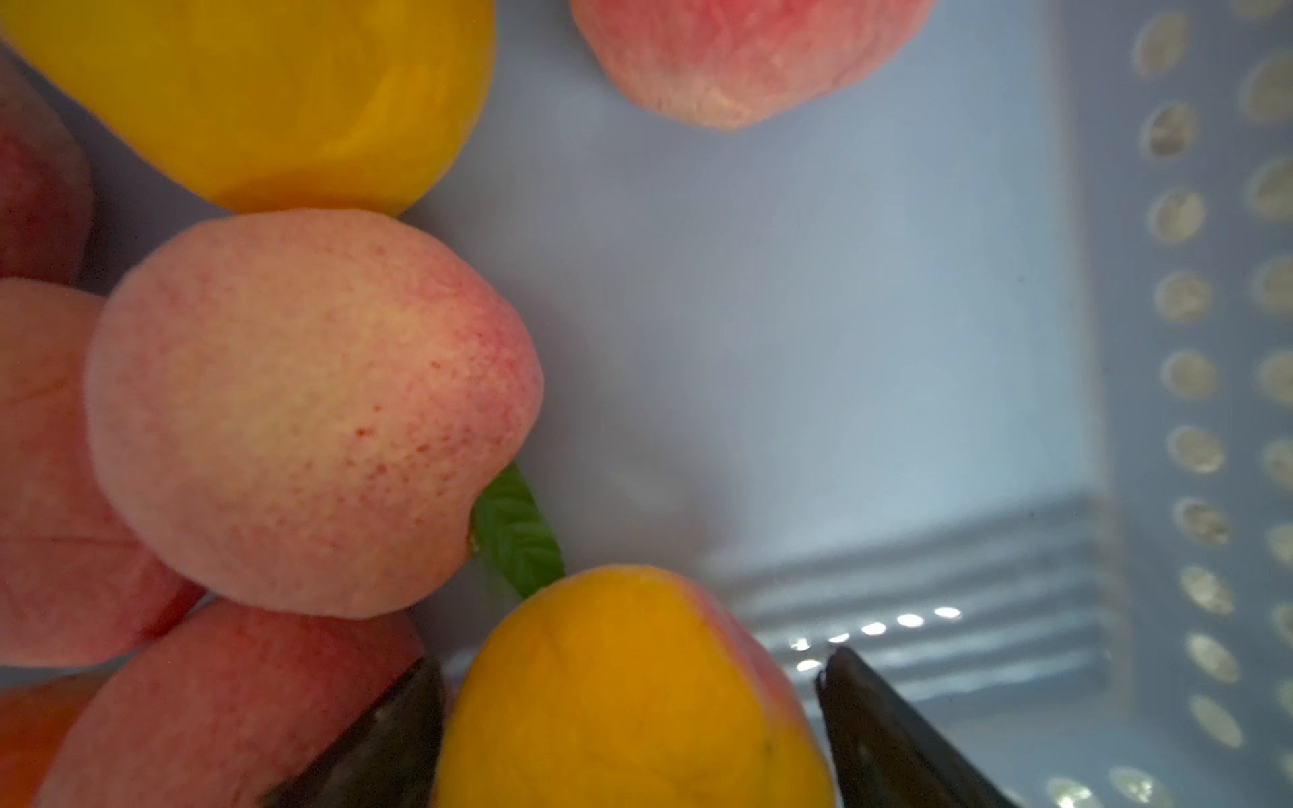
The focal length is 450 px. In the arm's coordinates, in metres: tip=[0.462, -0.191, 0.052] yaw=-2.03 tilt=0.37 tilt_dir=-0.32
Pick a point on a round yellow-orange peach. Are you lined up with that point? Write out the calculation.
Round yellow-orange peach: pixel (631, 698)
Spot straight below the gripper: (641, 592)
Error right in the image ≈ 0.001 m
Error up in the image ≈ 0.017 m (measured parallel to the ground, though from here the point appears below the landing spot)
Image right, in the arm's axes = (cos(yaw), sin(yaw)) = (cos(-2.03), sin(-2.03)) = (-0.443, -0.896)
Image up, in the arm's axes = (-sin(yaw), cos(yaw)) = (0.896, -0.443)
Move = error right × image right + error up × image up = 0.001 × (-0.443, -0.896) + 0.017 × (0.896, -0.443) = (0.015, -0.008) m
Target = tip + move = (0.462, -0.191) + (0.015, -0.008) = (0.477, -0.199) m
Distance to move = √(0.015² + (-0.008)²) = 0.017 m
Lined up (within 0.02 m)? 0.017 < 0.02, so yes
